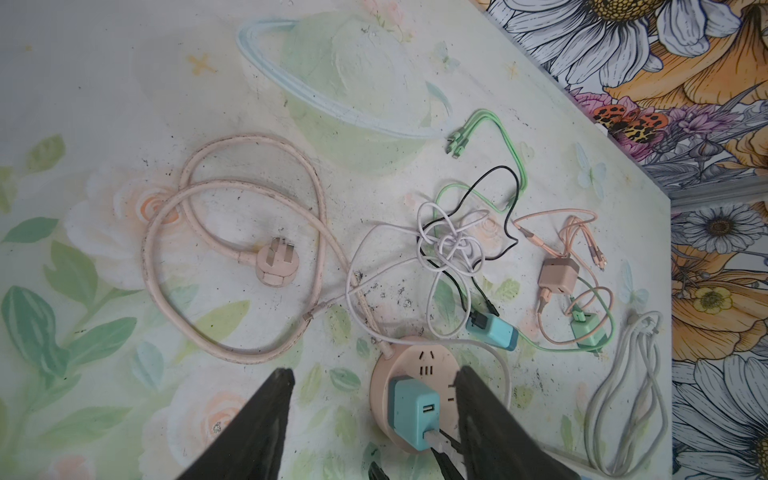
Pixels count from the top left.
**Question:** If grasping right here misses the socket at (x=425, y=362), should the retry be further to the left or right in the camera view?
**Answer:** right

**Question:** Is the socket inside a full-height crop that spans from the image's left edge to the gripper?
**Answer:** no

